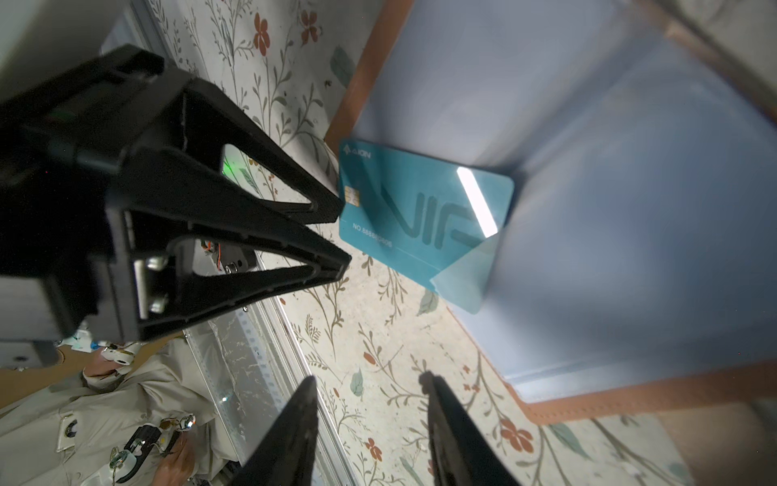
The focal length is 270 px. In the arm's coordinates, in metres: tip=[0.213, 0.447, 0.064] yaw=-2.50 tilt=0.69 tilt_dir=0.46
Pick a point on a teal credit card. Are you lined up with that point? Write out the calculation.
Teal credit card: at (425, 213)
Spot straight below the gripper: (448, 317)
Offset right in the image: about -0.012 m
Offset up in the image: about 0.049 m
Image right, in the arm's axes = (cos(yaw), sin(yaw)) = (cos(-2.50), sin(-2.50)) = (-0.801, -0.598)
Image up, in the arm's axes = (-sin(yaw), cos(yaw)) = (0.598, -0.801)
Move = offset right * image right + offset up * image up = -0.012 * (-0.801, -0.598) + 0.049 * (0.598, -0.801) = (0.039, -0.032) m
Goal = tip + move = (0.213, 0.447) + (0.039, -0.032) = (0.252, 0.415) m
Distance to move = sqrt(0.039^2 + (-0.032)^2) = 0.050 m
Lined up (within 0.02 m)? 0.050 >= 0.02, so no
